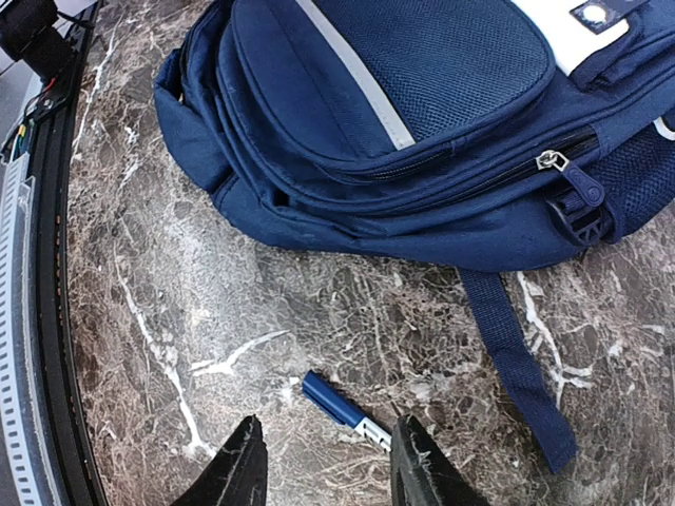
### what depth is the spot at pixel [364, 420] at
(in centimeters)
18.7

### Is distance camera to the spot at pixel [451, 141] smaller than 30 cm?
Yes.

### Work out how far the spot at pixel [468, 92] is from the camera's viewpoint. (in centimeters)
16.0

